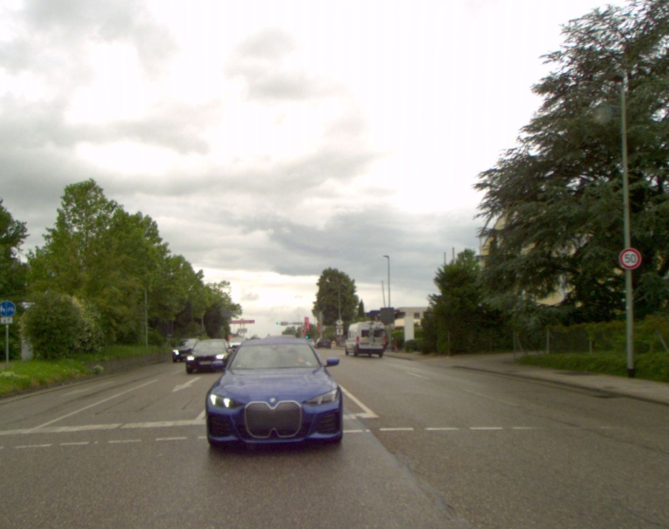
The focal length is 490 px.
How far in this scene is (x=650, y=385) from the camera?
1394 centimetres

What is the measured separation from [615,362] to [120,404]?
14.6 m

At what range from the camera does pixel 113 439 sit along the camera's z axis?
293 inches

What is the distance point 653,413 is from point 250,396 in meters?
8.86

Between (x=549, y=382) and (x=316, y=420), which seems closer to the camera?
(x=316, y=420)

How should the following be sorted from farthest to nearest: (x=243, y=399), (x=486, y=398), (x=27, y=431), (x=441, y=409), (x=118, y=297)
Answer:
(x=118, y=297) → (x=486, y=398) → (x=441, y=409) → (x=27, y=431) → (x=243, y=399)

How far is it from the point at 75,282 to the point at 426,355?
23.2 m

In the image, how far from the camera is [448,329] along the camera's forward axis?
30.9 meters

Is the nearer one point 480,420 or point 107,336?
point 480,420

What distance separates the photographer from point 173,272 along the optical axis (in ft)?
132

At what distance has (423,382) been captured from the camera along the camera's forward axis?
1580 cm

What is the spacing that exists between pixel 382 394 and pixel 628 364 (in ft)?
25.5

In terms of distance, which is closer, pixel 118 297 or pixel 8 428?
pixel 8 428

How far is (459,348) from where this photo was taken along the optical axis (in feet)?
101

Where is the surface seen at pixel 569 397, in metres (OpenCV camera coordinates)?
(5.84, 3.41, 12.82)

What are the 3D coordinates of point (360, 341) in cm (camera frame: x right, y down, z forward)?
(159, 534, 3350)

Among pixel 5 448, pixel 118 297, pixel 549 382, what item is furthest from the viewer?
pixel 118 297

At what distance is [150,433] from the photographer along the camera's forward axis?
7.87 meters

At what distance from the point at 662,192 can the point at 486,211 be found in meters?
6.66

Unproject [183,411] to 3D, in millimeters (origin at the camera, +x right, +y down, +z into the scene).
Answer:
(-3323, 3205, 10045)

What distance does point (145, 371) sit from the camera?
24362 mm

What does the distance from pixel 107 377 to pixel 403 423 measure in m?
16.8

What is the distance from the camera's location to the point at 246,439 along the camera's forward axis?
5.72 m
